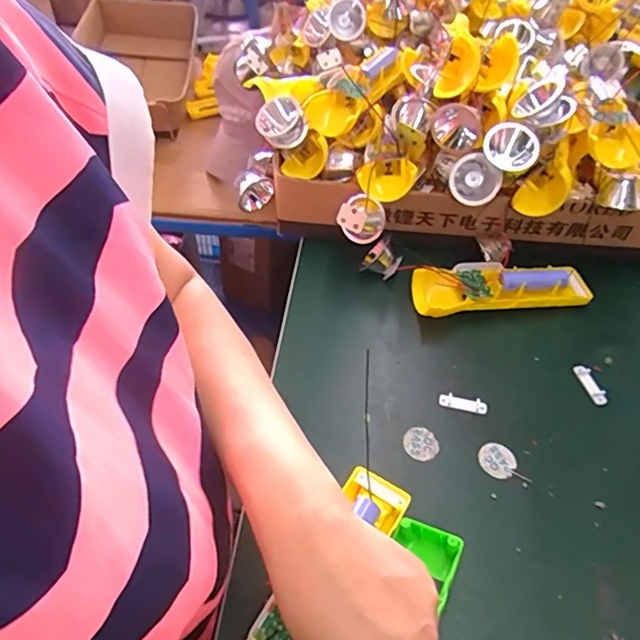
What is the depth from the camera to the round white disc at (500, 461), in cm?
38.9
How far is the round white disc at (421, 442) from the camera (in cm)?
39.5
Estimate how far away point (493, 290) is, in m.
0.473
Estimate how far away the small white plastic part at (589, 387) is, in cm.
43.6
